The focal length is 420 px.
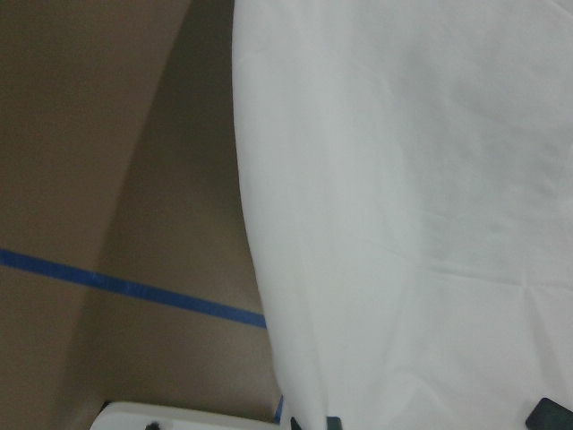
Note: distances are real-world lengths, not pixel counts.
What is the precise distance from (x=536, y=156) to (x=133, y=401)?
35.6 cm

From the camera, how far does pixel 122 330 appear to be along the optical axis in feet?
0.91

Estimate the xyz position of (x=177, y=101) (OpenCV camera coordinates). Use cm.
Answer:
(-6.9, -7.3, 26.2)

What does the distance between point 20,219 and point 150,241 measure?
76 millimetres

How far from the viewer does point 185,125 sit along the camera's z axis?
10.46 inches

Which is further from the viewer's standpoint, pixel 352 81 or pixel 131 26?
pixel 352 81

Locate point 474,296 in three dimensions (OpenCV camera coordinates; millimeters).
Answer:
(148, 62, 329)

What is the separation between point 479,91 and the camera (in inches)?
12.17

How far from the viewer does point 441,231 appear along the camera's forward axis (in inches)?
12.65

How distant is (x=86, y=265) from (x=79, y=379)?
0.08 m

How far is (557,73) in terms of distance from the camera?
1.066ft

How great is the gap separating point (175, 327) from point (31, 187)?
0.412 ft

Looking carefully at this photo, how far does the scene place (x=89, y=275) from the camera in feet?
0.87

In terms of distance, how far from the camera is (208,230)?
11.17 inches

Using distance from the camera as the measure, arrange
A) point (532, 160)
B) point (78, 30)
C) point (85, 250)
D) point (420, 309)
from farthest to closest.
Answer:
point (532, 160) > point (420, 309) > point (85, 250) > point (78, 30)

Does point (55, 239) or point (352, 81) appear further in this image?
point (352, 81)

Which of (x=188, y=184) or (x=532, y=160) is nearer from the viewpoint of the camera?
(x=188, y=184)

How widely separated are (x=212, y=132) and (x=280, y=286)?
0.434ft

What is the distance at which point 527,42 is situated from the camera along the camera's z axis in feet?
1.03

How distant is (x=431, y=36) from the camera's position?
11.48 inches

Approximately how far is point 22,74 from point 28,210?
0.258ft

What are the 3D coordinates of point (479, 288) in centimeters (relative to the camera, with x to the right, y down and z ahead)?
(15.4, 5.7, 33.4)

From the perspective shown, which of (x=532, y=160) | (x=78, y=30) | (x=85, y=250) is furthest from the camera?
(x=532, y=160)
